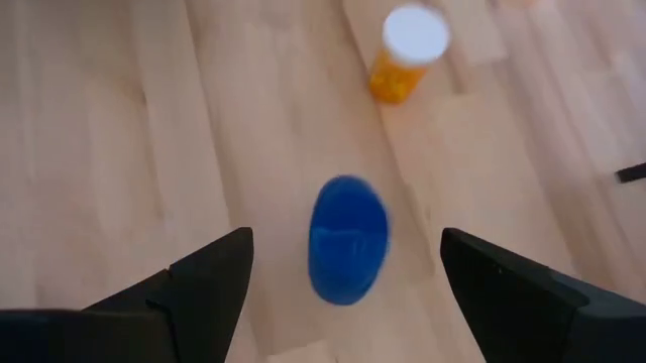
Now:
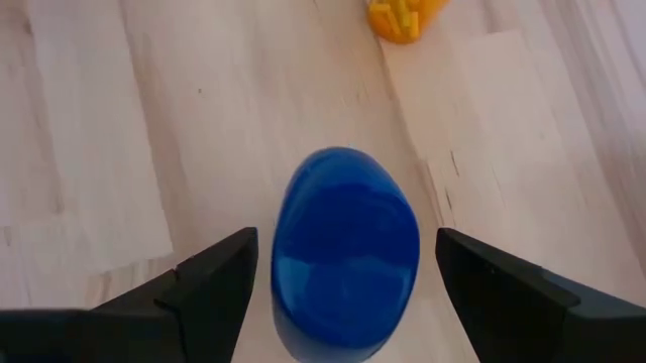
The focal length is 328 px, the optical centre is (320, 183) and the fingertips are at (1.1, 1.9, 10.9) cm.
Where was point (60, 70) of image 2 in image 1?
[163, 127]
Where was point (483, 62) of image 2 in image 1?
[453, 116]
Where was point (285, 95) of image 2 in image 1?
[311, 141]
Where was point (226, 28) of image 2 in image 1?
[272, 96]
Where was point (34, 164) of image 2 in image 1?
[144, 187]
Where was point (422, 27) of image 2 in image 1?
[407, 94]
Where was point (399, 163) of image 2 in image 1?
[391, 187]
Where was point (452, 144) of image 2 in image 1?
[430, 174]
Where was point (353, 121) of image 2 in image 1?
[359, 158]
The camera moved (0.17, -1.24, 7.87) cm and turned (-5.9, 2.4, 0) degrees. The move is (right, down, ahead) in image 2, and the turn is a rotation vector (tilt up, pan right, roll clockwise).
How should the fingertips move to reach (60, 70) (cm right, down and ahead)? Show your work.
Same point in image 1: (163, 127)
Lens distortion: small
With the camera's turn undone = (163, 127) rotated by (5.9, -2.4, 0) degrees = (142, 90)
Parallax in x = 142 - 60 = 82 px
Pixels from centre = 142 - 320 = -178 px
Depth = (focal length * move right - pixels from centre * move ahead) / parallax = (328 * 0.17 - (-178) * 7.87) / 82 = (55.76 - (-1400.86)) / 82 = 1456.62 / 82 = 17.8 cm
Right of the camera ≈ -14.3 cm
Down from the camera ≈ -6.2 cm
Offset = (right, down, depth) - fingertips = (-14.3, -6.2, 17.8) - (1.1, 1.9, 10.9) = (-15.4, -8.1, 6.9) cm
Between the fingers? no
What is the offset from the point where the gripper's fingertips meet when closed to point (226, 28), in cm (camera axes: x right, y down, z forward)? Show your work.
Same point in image 1: (272, 96)
Lens distortion: small
With the camera's turn undone = (272, 96) rotated by (5.9, -2.4, 0) degrees = (256, 58)
Parallax in x = 256 - 226 = 30 px
Pixels from centre = 256 - 320 = -64 px
Depth = (focal length * move right - pixels from centre * move ahead) / parallax = (328 * 0.17 - (-64) * 7.87) / 30 = (55.76 - (-503.68)) / 30 = 559.44 / 30 = 18.6 cm
Right of the camera = (x - centre x) * depth / focal length = (226 - 320) * 18.6 / 328 = -5.3 cm
Down from the camera = (y - centre y) * depth / focal length = (28 - 183) * 18.6 / 328 = -8.8 cm
Offset = (right, down, depth) - fingertips = (-5.3, -8.8, 18.6) - (1.1, 1.9, 10.9) = (-6.4, -10.7, 7.7) cm
Between the fingers? no
